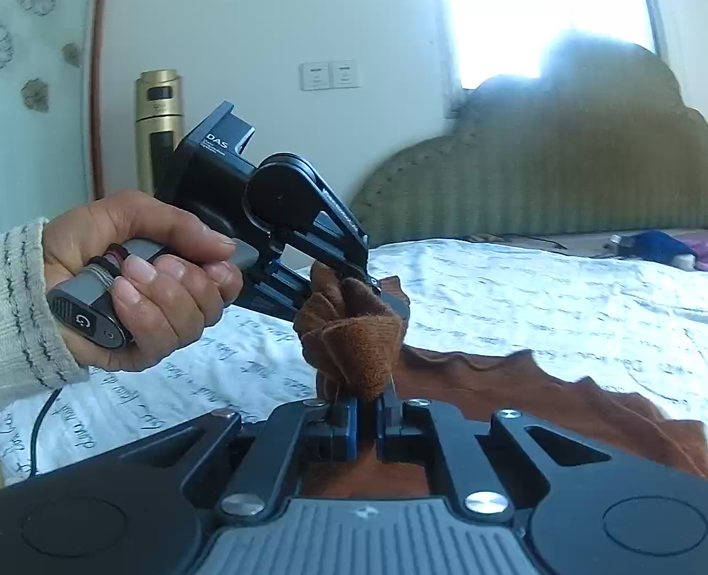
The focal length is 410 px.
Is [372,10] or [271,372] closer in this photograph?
[271,372]

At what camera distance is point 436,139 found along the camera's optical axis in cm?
123.6

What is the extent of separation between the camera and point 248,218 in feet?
0.774

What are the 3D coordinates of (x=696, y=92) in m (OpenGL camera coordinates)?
(1.653, 0.950, -1.321)

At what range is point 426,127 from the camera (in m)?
1.252

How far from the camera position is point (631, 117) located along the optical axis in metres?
1.260

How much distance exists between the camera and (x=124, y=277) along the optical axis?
0.544 ft

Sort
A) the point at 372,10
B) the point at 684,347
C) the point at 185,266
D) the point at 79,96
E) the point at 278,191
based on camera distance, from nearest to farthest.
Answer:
the point at 185,266
the point at 278,191
the point at 684,347
the point at 79,96
the point at 372,10

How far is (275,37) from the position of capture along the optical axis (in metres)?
1.118

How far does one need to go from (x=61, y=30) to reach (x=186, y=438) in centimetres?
131.9

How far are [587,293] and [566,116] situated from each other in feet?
3.147

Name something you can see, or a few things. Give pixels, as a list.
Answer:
- brown cloth [355, 341]

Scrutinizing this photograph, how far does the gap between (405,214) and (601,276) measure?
2.340 ft

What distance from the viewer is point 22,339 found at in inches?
5.72

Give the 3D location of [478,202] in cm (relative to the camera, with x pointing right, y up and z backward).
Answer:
(39.8, 27.2, -127.4)

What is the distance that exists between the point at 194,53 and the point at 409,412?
136.1cm

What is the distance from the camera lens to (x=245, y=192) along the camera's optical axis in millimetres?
230

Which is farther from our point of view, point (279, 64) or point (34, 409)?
point (279, 64)
